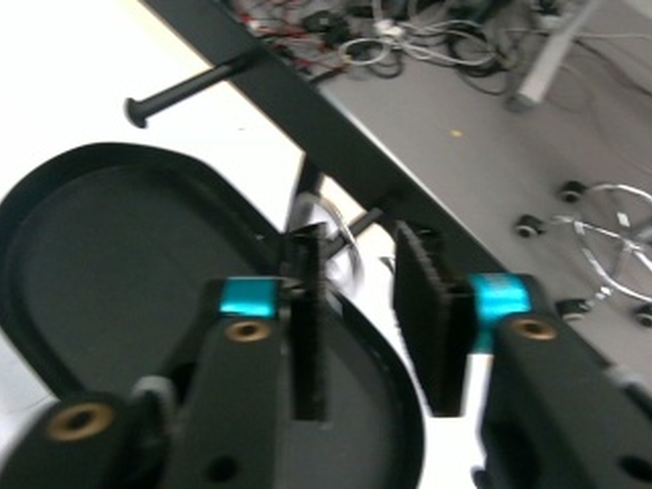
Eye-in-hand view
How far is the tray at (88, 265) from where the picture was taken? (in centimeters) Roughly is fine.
About 28 centimeters.
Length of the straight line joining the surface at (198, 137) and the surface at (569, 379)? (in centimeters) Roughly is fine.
About 32 centimeters.
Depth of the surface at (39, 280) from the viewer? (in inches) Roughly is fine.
About 10 inches.
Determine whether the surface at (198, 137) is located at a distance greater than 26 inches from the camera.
No.
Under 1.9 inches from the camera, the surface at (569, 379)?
No.
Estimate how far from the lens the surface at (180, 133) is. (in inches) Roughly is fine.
About 13 inches.
